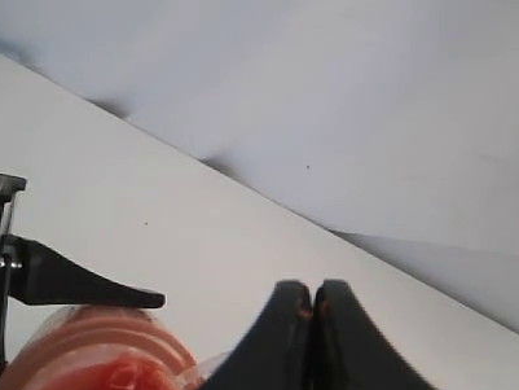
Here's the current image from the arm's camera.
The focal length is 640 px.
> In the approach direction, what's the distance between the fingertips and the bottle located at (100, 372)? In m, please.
0.056 meters
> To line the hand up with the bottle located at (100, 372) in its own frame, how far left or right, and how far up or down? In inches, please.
left: 2.3 inches and down: 1.7 inches
